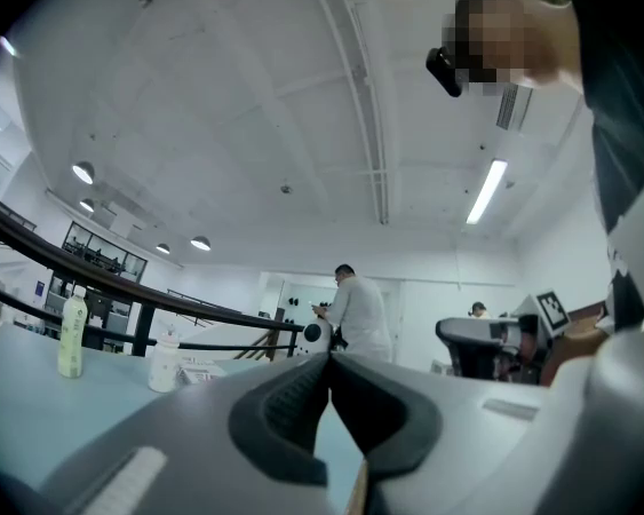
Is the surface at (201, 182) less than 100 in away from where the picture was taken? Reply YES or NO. NO
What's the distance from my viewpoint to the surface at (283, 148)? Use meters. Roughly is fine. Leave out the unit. 2.67
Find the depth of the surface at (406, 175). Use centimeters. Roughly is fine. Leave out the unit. 263
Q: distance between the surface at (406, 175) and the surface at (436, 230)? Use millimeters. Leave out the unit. 1484
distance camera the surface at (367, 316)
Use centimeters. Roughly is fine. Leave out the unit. 141
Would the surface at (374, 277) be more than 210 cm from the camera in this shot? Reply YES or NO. YES
